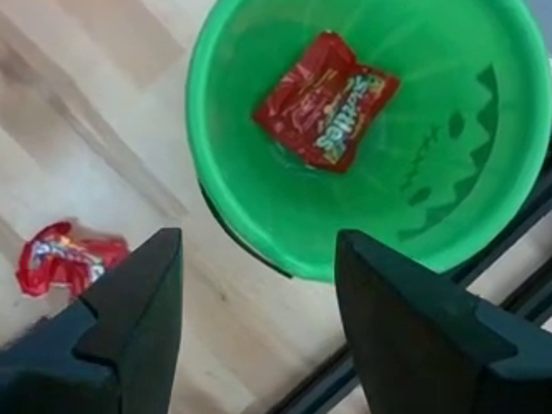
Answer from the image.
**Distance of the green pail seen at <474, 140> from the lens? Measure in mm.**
288mm

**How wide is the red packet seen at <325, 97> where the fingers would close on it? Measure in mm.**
65mm

